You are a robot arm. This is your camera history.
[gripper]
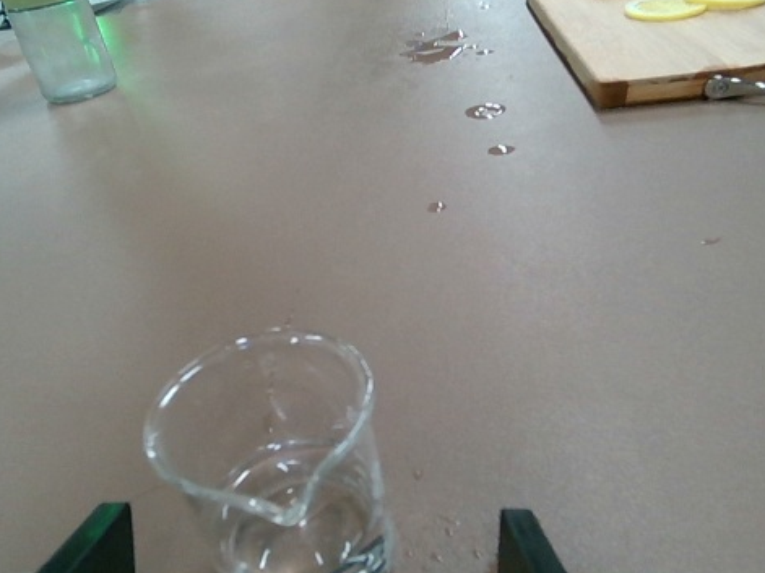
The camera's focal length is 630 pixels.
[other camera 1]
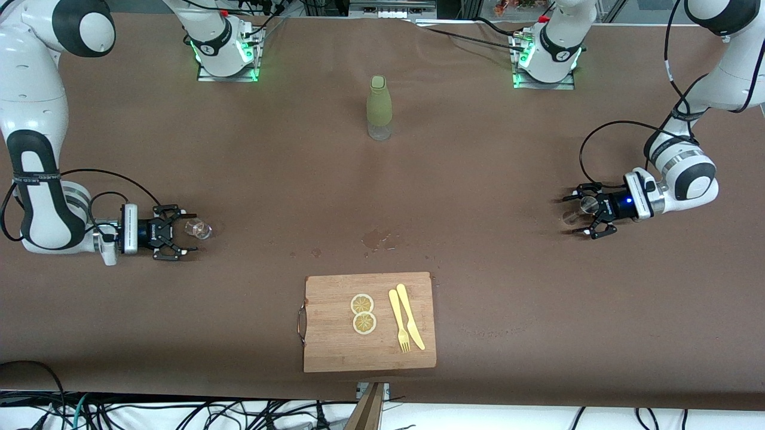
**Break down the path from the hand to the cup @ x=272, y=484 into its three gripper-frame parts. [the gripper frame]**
Left 15 millimeters, up 1 millimeter, forward 19 millimeters.

